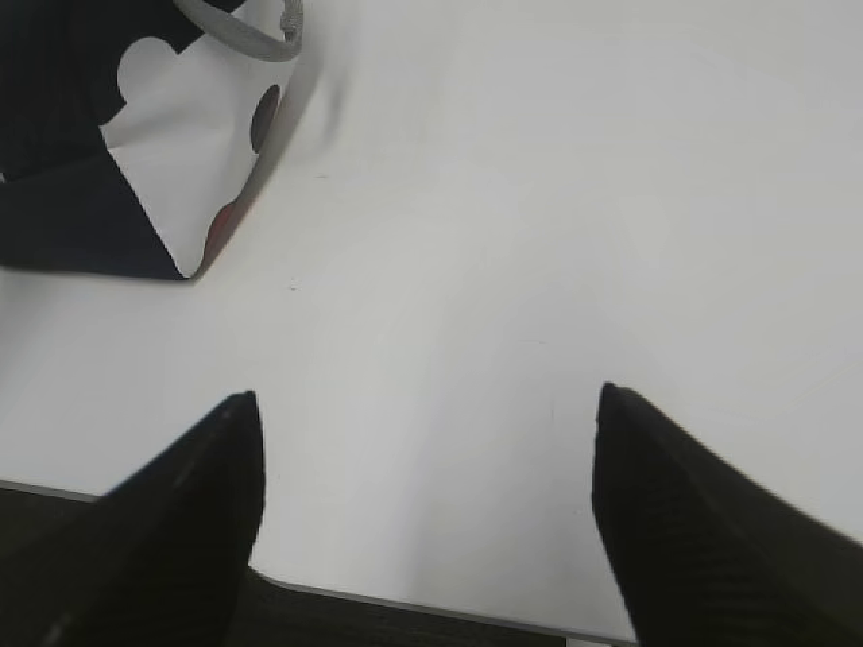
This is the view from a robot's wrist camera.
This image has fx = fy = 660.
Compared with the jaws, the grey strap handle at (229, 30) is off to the left.
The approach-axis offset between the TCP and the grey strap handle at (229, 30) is 30cm.
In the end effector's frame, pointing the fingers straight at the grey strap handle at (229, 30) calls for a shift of 10cm left and 6cm up.
